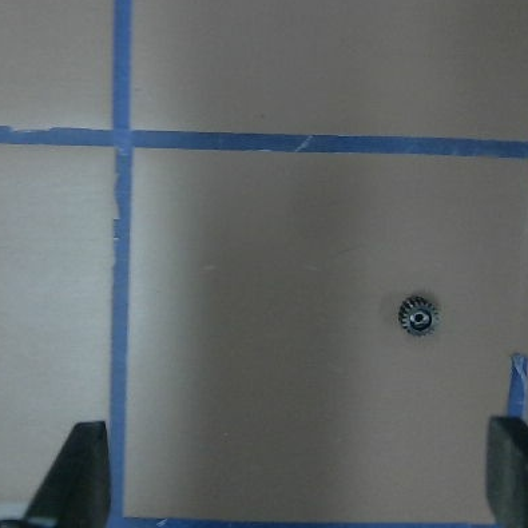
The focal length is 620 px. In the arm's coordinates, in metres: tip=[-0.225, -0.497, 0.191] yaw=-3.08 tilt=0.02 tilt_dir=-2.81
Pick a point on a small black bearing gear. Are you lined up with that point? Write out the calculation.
Small black bearing gear: at (419, 313)
Where the gripper would land: (264, 269)
Gap right in the picture ≈ 0.091 m
Gap up in the picture ≈ -0.029 m
Picture right, in the arm's axes = (cos(yaw), sin(yaw)) = (cos(-3.08), sin(-3.08)) = (-0.998, -0.062)
Picture up, in the arm's axes = (-sin(yaw), cos(yaw)) = (0.062, -0.998)
Move = gap right · picture right + gap up · picture up = 0.091 · (-0.998, -0.062) + (-0.029) · (0.062, -0.998) = (-0.093, 0.023) m
New position = tip + move = (-0.225, -0.497) + (-0.093, 0.023) = (-0.318, -0.474) m
Length of the move = √((-0.093)² + 0.023²) = 0.096 m
Lined up (within 0.02 m)? 0.096 ≥ 0.02, so no
